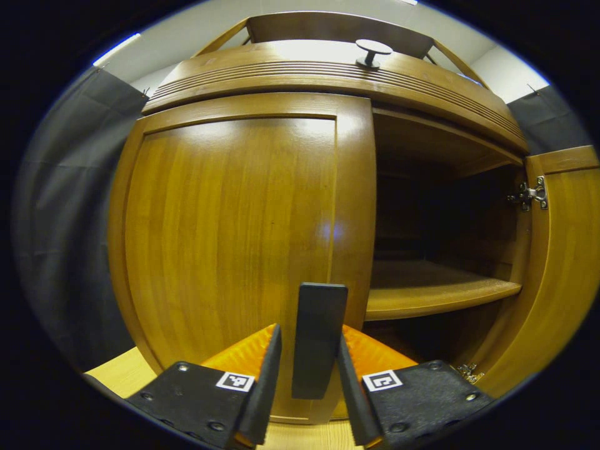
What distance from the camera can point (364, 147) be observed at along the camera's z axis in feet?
0.48

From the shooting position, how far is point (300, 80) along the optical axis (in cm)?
15.1

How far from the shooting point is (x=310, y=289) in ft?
0.37

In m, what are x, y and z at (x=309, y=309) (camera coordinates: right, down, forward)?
(0.005, 0.058, 0.112)

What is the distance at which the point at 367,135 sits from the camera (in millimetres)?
147

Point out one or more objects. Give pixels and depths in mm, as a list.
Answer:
- flat dark handle (319, 337): 109 mm

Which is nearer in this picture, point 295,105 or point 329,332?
point 329,332

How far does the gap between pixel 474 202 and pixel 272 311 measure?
0.42 m

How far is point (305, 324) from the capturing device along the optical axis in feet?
0.36

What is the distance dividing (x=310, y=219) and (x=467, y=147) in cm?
24.7

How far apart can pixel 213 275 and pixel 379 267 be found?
0.33 m

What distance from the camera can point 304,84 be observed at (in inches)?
5.93

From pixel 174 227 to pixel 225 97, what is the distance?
0.506 ft

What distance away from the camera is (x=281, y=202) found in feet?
0.50

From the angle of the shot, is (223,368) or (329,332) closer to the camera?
(223,368)

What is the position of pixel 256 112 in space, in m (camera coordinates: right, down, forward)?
(-0.040, -0.115, 0.152)

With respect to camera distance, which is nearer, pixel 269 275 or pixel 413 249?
pixel 269 275

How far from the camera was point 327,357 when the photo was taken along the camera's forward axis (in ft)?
0.35
